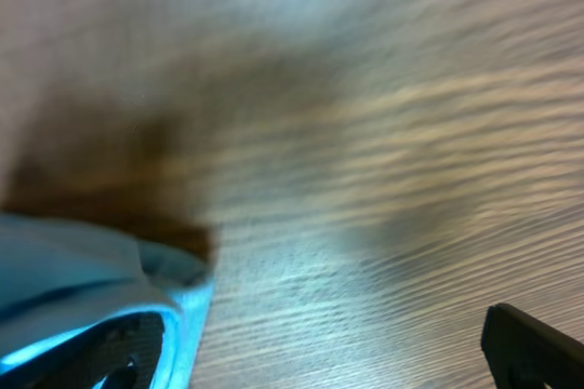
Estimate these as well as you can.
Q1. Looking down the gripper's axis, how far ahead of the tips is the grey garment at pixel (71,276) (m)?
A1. 0.025

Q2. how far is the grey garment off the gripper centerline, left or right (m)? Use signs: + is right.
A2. -0.087

